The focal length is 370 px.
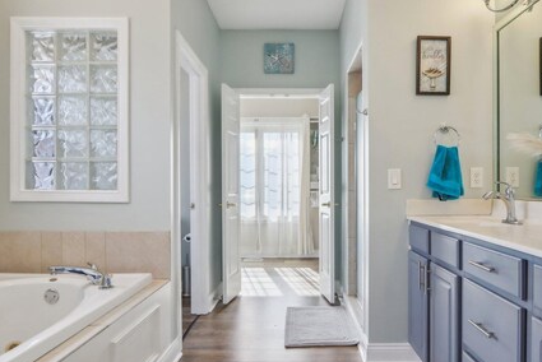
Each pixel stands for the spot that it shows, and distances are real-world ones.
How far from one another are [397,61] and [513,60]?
0.63m

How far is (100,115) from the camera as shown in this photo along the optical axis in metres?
2.28

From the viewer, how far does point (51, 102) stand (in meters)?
2.32

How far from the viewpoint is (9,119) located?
89.7 inches

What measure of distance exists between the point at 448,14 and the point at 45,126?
2451mm

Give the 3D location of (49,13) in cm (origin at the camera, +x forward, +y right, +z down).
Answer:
(227, -124, -95)

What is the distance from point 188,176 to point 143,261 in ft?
4.76

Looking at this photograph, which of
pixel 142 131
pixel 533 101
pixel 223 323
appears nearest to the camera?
pixel 533 101

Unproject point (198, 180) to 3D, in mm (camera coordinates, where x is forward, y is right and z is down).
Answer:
(3094, -575, 0)

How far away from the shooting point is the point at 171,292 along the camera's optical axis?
2.23m

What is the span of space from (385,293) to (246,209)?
136 inches

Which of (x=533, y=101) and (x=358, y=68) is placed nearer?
(x=533, y=101)

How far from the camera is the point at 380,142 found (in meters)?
2.15

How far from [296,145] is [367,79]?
3.13m

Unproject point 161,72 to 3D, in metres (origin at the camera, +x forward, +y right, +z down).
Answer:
(2.19, -0.61, -0.61)

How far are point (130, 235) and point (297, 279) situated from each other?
2.37m

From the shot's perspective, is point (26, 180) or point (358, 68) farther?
point (358, 68)

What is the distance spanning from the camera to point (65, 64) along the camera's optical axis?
90.3 inches

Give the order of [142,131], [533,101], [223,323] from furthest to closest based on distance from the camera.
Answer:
[223,323] → [142,131] → [533,101]

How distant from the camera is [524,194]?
188cm

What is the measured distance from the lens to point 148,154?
2.19 meters

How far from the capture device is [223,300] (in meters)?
3.32

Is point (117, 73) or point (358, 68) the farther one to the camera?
point (358, 68)
